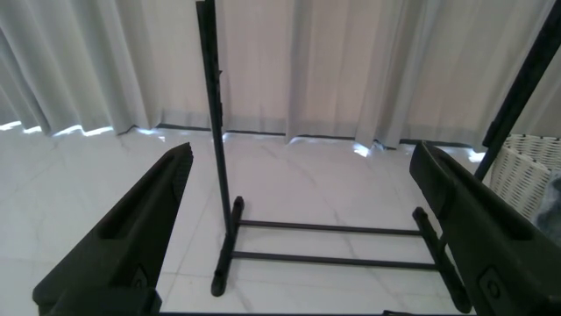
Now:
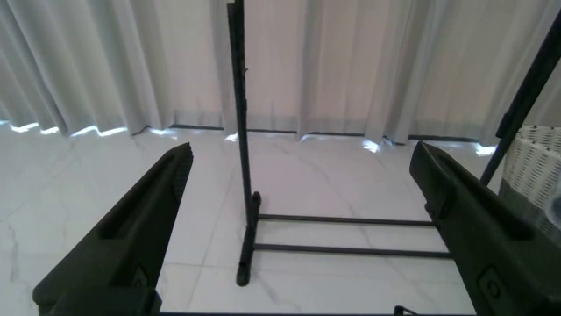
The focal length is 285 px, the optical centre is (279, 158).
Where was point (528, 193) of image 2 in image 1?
[514, 206]
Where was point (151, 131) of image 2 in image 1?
[138, 131]
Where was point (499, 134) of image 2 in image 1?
[485, 143]
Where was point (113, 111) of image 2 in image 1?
[98, 110]
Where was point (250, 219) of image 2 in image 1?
[229, 225]
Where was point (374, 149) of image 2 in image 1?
[365, 153]
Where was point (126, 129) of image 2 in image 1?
[112, 129]
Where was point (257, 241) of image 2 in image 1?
[236, 249]
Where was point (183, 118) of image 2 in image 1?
[170, 118]
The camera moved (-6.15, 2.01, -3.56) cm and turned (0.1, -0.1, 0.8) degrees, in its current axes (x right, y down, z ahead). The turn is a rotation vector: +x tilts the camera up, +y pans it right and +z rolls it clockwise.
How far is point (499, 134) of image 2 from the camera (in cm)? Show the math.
Same point in image 1: (485, 143)
Lens distortion: small
Corrected for the turn = (485, 143) rotated by (-0.1, 0.1, -0.8) degrees = (486, 141)
Parallax in x = 486 - 499 = -13 px
Pixels from centre = 486 - 279 = 207 px
Depth = (focal length * move right - pixels from centre * move ahead) / parallax = (285 * (-6.15) - 207 * (-3.56)) / (-13) = (-1752.75 - (-736.92)) / (-13) = -1015.83 / (-13) = 78.1 cm
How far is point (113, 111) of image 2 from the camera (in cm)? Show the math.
Same point in image 1: (98, 110)
Lens distortion: small
Corrected for the turn = (98, 110) rotated by (-0.1, 0.1, -0.8) degrees = (98, 113)
Parallax in x = 98 - 113 = -15 px
Pixels from centre = 98 - 279 = -181 px
Depth = (focal length * move right - pixels from centre * move ahead) / parallax = (285 * (-6.15) - (-181) * (-3.56)) / (-15) = (-1752.75 - 644.36) / (-15) = -2397.11 / (-15) = 159.8 cm
